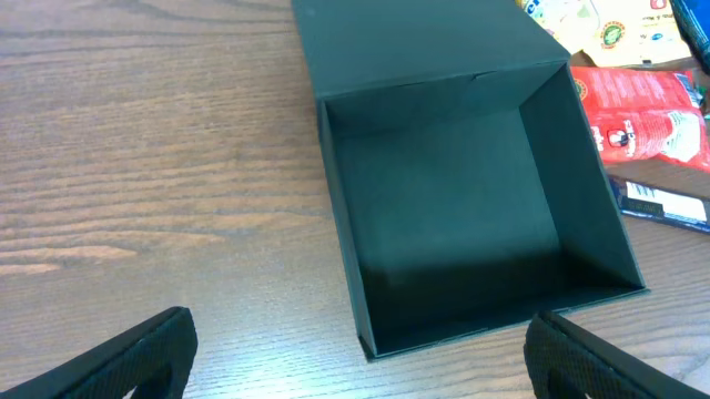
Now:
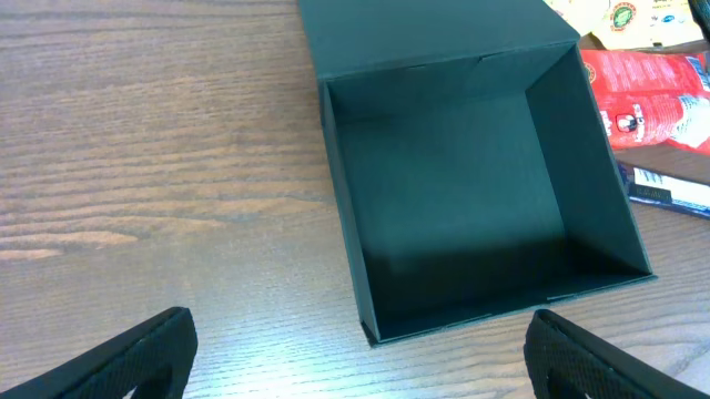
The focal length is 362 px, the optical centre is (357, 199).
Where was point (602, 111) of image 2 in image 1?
[594, 127]
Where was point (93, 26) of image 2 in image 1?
[96, 44]
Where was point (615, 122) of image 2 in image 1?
[606, 137]
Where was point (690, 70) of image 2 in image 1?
[679, 87]
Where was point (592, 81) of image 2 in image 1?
[584, 97]
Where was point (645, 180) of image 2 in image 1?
[637, 193]
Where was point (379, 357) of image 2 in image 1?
[376, 371]
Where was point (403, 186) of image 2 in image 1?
[399, 201]
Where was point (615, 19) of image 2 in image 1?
[605, 37]
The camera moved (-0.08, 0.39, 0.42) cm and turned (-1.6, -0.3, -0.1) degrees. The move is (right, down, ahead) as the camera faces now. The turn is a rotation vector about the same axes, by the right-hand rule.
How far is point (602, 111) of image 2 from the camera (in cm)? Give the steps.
In image 1: (594, 127)
Lens distortion: small
Corrected for the turn = (594, 127) rotated by (1.6, 0.3, 0.1) degrees = (598, 117)
Parallax in y = 117 - 111 = 6 px, too small to triangulate
Depth ≈ 31.3 cm
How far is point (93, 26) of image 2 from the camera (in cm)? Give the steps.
In image 1: (96, 44)
Lens distortion: small
Corrected for the turn = (96, 44) rotated by (1.6, 0.3, 0.1) degrees = (96, 32)
Parallax in y = 32 - 26 = 6 px, too small to triangulate
Depth ≈ 33.0 cm
